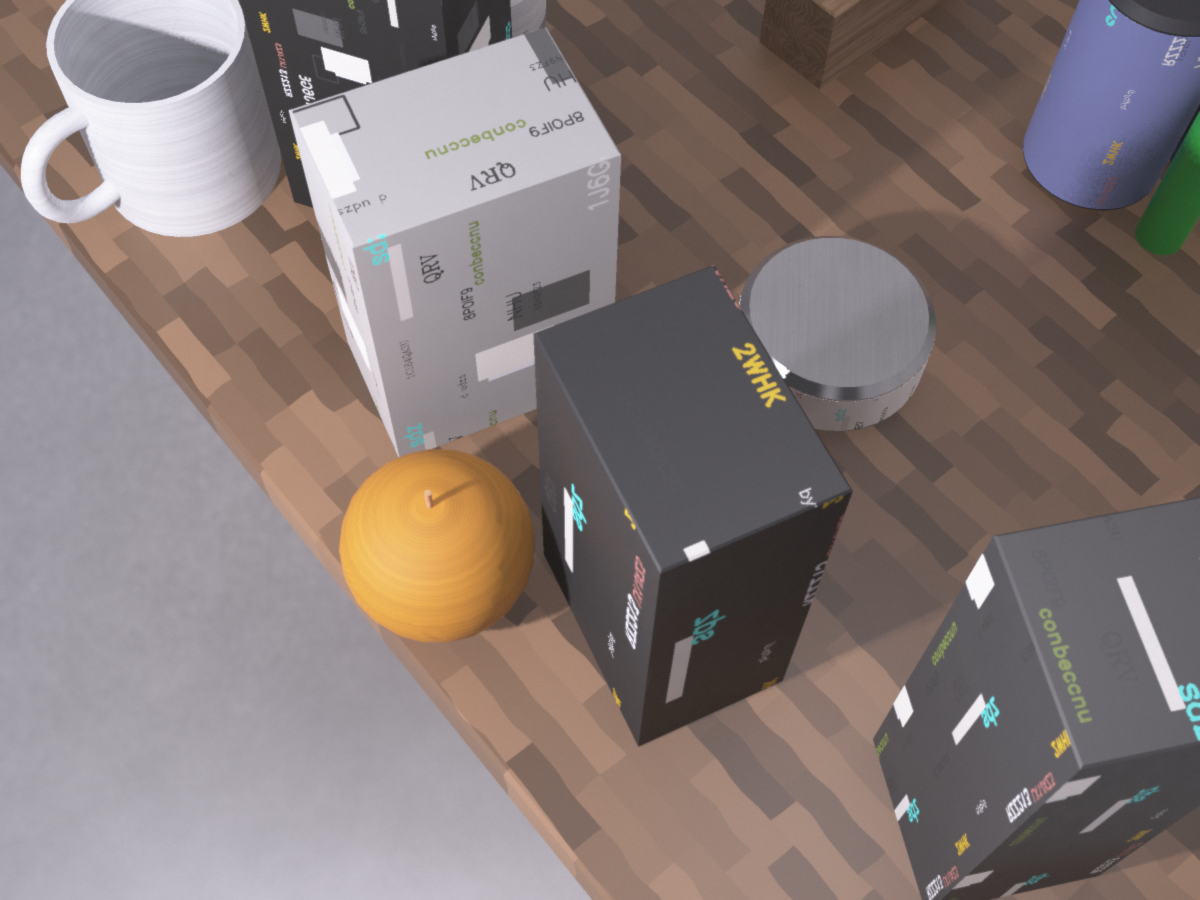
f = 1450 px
(1) I need to know which is nearer the camera, the mug located at [169, 143] or the box located at [462, 228].
Solution: box
(2) I need to know which is nearer the camera, point [564, 231] or the can located at [842, 328].
Solution: point [564, 231]
(3) I need to know which is nearer the camera, point [410, 81] or point [124, 414].
Solution: point [410, 81]
(4) I need to know which is nearer the camera, point [139, 188] or point [704, 430].
Solution: point [704, 430]
(5) I need to know which is nearer the camera, point [170, 420] or point [898, 805].
Solution: point [898, 805]
(6) need distance point [170, 420] to the mug located at [169, 143]
I need it in centimetres. Round it. Number only.
Solution: 96
